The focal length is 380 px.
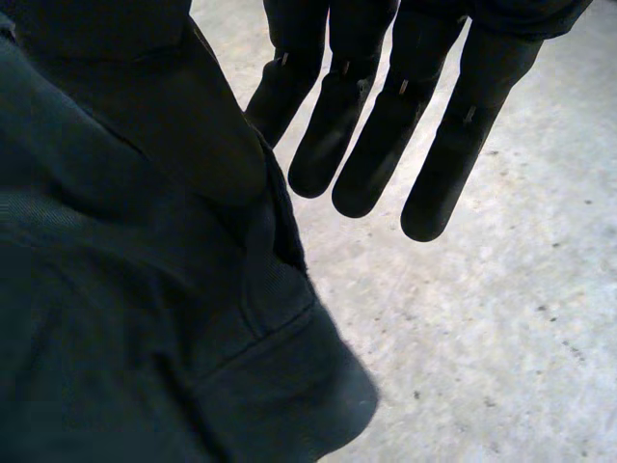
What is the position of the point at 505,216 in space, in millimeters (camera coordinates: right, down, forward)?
(365, -21, 688)

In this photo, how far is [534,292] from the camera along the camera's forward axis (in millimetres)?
625

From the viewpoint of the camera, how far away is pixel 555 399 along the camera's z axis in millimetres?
552

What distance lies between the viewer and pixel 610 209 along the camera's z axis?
703 millimetres

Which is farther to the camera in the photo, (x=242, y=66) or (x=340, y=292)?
(x=242, y=66)

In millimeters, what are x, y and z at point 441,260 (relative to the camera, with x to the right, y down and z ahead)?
(230, 55, 642)

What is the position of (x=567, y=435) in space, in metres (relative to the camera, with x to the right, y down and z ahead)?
(0.371, 0.293, 0.532)

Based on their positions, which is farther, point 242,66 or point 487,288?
point 242,66

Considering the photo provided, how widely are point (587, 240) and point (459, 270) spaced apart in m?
0.253

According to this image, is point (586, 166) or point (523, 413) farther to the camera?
point (586, 166)

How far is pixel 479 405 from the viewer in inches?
21.41

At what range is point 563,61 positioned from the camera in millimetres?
886

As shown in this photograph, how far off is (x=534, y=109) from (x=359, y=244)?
1.703 ft

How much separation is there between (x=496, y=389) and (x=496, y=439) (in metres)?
0.067

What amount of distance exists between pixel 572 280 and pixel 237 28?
0.830 m

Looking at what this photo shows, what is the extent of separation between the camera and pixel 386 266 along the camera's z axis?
0.632m

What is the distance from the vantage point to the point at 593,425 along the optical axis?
1.767ft

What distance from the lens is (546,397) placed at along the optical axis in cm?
55.3

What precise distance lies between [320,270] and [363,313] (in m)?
0.097

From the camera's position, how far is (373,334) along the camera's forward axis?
583mm

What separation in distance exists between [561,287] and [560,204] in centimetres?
16.8
